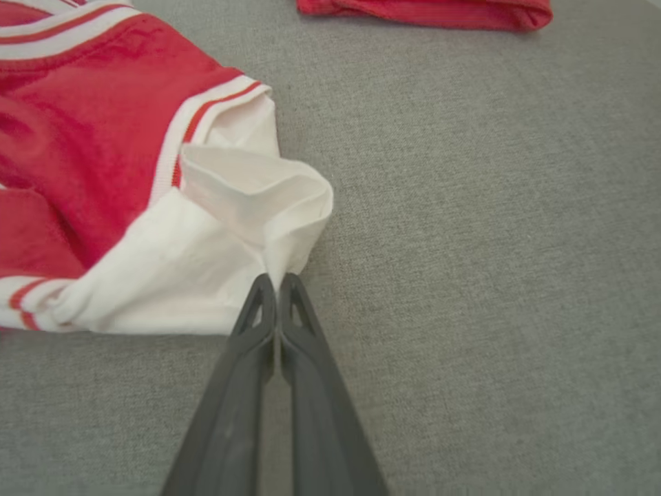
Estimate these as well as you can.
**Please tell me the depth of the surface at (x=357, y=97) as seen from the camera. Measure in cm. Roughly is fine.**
~17 centimeters

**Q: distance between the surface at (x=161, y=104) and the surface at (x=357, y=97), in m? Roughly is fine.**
~0.09 meters

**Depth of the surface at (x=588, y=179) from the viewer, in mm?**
~153 millimeters

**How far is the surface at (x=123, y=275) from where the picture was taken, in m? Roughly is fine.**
~0.09 meters

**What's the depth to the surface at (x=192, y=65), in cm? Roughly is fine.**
~15 centimeters

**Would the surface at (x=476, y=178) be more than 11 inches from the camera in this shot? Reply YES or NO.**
NO

